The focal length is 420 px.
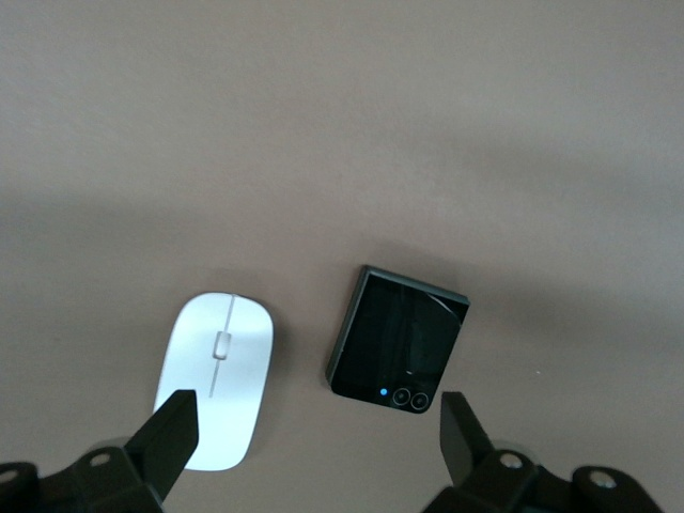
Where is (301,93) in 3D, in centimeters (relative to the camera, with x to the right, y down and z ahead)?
(-2.5, -9.7, 23.9)

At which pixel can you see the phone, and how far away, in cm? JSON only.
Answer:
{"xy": [398, 348], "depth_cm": 25.8}

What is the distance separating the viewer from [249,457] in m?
0.265

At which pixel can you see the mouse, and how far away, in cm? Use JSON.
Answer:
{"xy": [216, 381], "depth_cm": 23.1}

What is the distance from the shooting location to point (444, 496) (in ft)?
0.284

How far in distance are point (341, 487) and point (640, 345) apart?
24.4cm

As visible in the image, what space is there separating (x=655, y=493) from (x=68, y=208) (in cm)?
46.8

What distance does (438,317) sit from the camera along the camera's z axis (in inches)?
10.22

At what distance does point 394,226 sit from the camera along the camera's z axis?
0.855 feet

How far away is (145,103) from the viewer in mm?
226

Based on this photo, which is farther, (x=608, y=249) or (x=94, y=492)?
(x=608, y=249)

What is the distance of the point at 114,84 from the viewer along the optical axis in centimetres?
22.2

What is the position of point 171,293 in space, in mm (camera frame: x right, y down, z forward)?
(-102, 19, 242)

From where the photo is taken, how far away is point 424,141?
10.10 inches

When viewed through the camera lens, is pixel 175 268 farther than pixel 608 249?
No

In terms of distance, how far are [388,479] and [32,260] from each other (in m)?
0.260

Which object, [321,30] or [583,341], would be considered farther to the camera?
[583,341]

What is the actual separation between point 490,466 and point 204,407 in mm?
173

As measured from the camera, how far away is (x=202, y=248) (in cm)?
24.2
